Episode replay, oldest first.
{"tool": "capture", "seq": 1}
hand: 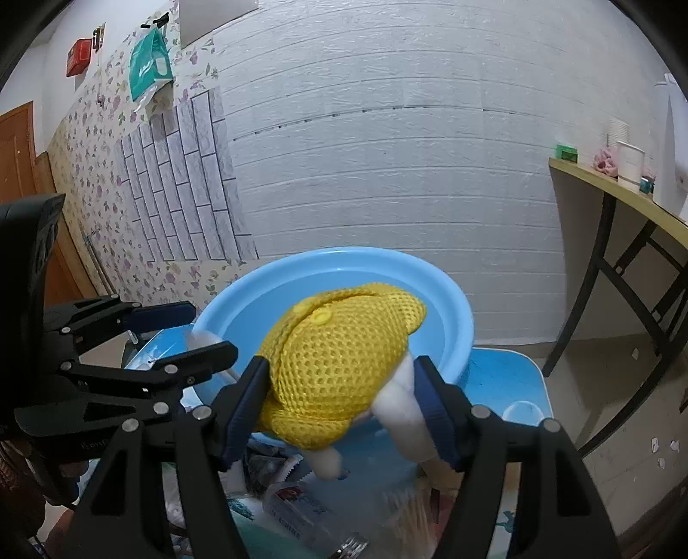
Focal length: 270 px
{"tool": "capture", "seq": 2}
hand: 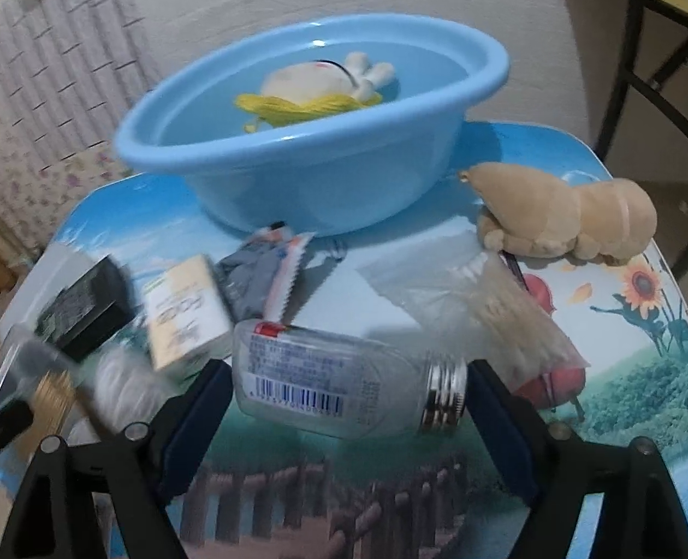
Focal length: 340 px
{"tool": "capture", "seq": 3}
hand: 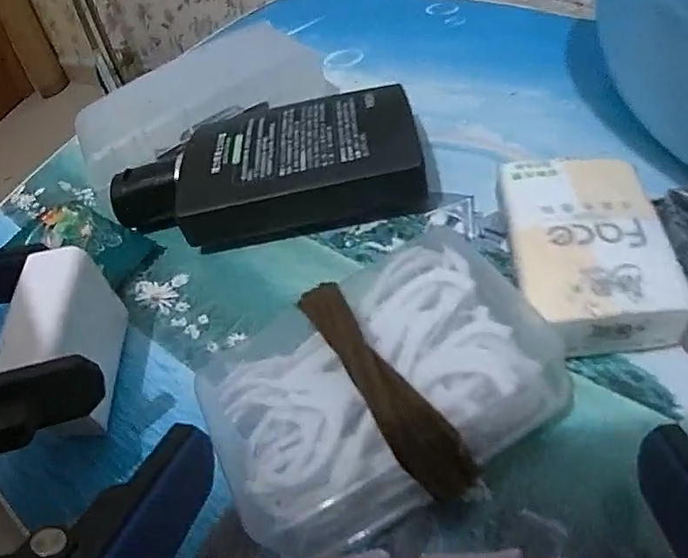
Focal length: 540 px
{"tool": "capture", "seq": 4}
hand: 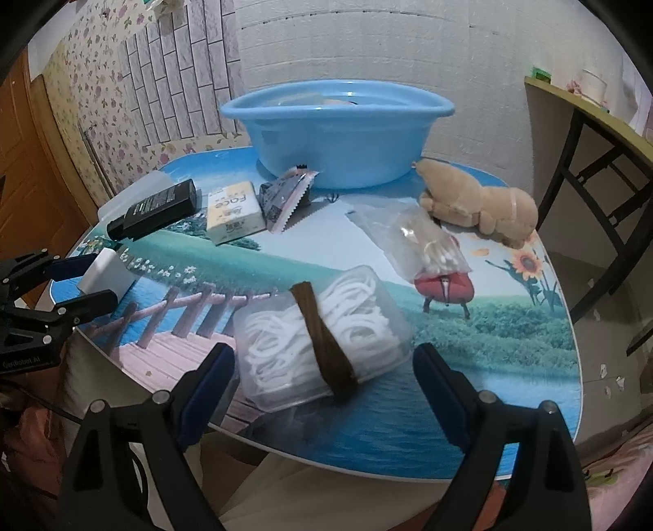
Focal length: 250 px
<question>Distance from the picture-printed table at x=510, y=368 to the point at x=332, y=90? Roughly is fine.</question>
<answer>40 centimetres</answer>
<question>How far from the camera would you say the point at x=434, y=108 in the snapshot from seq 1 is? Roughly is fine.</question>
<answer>49 centimetres</answer>
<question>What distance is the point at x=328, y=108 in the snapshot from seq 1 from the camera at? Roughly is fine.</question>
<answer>54 centimetres</answer>
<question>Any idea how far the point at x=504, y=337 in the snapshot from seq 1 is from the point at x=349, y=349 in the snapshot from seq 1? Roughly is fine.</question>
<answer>92 centimetres</answer>
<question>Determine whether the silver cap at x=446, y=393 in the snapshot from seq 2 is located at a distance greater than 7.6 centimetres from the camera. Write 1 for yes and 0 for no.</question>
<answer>1</answer>
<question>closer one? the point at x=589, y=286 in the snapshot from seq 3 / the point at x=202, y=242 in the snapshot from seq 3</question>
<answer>the point at x=589, y=286 in the snapshot from seq 3</answer>
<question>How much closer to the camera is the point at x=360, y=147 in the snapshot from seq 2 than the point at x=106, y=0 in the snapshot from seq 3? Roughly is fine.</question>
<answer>115 centimetres</answer>
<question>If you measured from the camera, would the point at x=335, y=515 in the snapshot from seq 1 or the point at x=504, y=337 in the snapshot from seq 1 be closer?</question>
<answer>the point at x=335, y=515 in the snapshot from seq 1</answer>
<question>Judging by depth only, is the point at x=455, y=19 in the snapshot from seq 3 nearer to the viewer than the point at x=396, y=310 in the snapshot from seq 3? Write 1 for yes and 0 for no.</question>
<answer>0</answer>
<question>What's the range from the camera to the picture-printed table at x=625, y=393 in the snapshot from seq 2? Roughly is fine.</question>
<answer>11 centimetres</answer>
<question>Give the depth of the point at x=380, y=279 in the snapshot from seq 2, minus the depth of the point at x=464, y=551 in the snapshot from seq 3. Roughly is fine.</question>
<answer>7 centimetres</answer>
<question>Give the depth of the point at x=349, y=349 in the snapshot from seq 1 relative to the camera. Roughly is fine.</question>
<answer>10 centimetres</answer>
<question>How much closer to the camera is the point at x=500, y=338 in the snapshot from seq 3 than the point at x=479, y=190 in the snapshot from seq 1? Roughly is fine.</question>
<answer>46 centimetres</answer>
